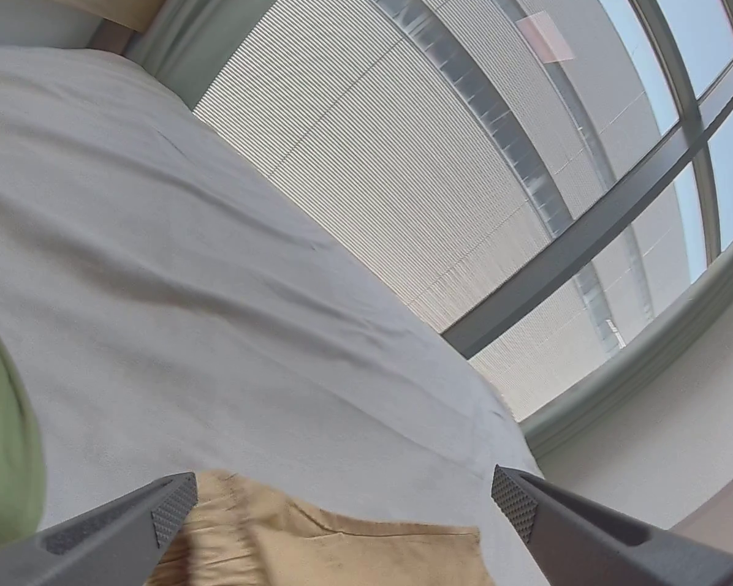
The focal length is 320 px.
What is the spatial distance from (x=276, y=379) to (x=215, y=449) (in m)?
0.11

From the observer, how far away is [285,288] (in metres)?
0.48

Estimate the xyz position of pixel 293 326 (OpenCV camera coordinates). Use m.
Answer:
(-0.096, 0.043, 0.414)

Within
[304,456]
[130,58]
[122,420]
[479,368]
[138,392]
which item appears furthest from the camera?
[479,368]

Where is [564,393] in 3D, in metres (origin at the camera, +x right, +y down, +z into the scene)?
(1.091, 0.528, 1.542)

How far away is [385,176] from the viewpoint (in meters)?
1.07

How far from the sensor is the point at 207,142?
661 mm

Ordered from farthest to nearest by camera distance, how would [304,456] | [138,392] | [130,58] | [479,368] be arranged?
1. [479,368]
2. [130,58]
3. [304,456]
4. [138,392]

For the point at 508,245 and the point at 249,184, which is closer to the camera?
the point at 249,184

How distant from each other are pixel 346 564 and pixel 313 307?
367 millimetres

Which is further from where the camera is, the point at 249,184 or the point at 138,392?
the point at 249,184

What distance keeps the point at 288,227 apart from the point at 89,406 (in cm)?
58.8

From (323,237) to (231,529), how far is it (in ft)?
2.55

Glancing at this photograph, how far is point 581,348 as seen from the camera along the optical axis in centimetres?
148.2

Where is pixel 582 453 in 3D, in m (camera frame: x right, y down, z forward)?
(1.321, 0.932, 1.572)

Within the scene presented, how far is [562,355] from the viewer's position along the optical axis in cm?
148.3

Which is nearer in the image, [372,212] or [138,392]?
[138,392]

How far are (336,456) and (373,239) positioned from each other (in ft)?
3.12

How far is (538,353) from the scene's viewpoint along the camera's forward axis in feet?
4.75

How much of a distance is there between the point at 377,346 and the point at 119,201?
1.611ft

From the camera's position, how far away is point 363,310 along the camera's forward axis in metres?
0.70

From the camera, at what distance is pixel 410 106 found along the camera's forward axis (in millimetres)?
969

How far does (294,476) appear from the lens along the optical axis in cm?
24.4
